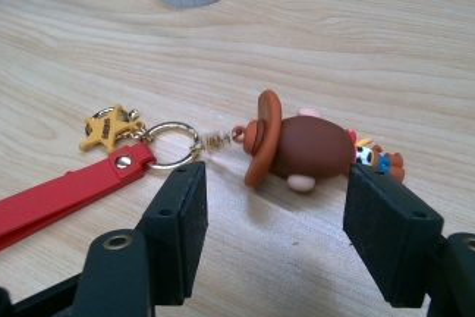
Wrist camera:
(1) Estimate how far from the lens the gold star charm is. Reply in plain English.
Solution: It's roughly 15.8 centimetres from the lens.
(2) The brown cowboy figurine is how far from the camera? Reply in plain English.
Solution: Roughly 12.7 centimetres.
